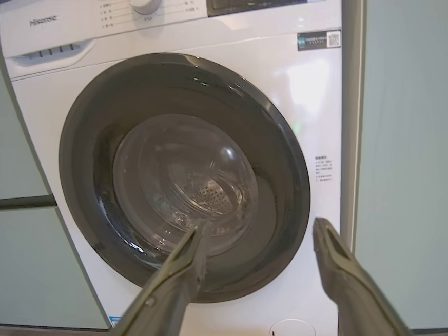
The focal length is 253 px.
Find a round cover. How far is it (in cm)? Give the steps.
Position in the image: (292, 334)
Edges: (271, 334), (315, 334)
Size in the image = 315 - 271 = 44 px
Physical size ≈ 10.9 cm
Distance = focal length * physical size / size in the image = 253 * 10.9 / 44 = 62.7 cm
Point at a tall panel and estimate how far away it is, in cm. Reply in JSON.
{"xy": [446, 153], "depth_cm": 46.3}
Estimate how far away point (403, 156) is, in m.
0.467
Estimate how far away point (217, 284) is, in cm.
53.4
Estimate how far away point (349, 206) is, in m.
0.504
